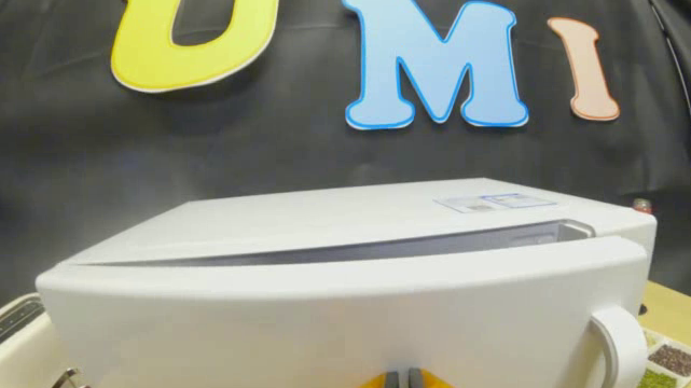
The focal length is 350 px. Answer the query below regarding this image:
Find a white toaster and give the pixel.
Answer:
[9,357]

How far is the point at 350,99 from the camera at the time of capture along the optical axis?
546 mm

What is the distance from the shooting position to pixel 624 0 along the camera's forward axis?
2.123 ft

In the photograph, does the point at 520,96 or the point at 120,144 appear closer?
the point at 120,144

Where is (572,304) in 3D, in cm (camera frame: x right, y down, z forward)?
(10.4, 5.8, 12.6)

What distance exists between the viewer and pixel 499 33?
586 mm

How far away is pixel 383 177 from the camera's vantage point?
0.559 m

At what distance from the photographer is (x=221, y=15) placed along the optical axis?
48.5 cm

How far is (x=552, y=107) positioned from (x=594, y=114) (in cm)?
13.7

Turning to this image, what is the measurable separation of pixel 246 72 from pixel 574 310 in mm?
545

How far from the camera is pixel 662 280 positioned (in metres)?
0.623

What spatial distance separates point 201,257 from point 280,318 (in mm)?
71

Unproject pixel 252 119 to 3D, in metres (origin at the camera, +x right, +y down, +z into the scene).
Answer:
(-0.147, -0.133, 0.516)

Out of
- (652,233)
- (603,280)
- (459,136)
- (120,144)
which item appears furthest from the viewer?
(459,136)

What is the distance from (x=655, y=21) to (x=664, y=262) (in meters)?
0.932

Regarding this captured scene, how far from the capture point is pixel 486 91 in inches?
22.90

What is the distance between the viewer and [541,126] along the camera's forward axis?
1.979ft

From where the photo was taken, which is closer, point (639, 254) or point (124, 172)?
point (639, 254)
